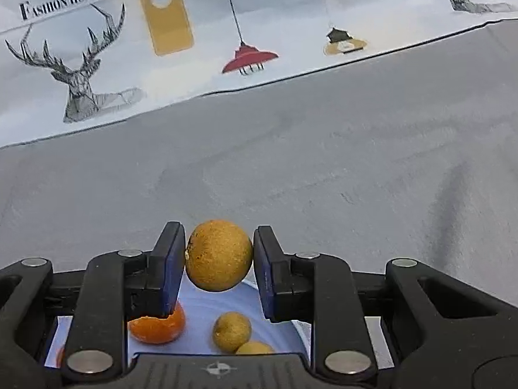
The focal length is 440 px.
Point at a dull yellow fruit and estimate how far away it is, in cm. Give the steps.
Location: (219, 251)
Opposite edges: (218, 220), (218, 291)
Span in the image = 291 - 220 = 71 px
Actual span ~ 2.3 cm
Depth = focal length * actual span / span in the image = 440 * 2.3 / 71 = 14.3 cm
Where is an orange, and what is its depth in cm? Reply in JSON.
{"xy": [151, 330], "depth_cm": 27.0}
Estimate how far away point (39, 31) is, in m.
0.63
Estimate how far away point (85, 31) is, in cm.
64.1
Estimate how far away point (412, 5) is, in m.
0.61
